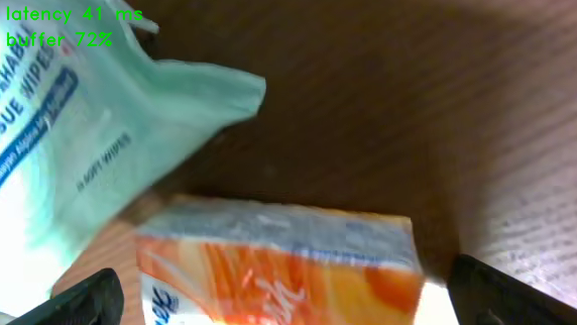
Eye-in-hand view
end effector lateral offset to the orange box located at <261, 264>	left 0.004 m
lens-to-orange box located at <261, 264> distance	0.077 m
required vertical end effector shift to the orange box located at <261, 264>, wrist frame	up 0.019 m
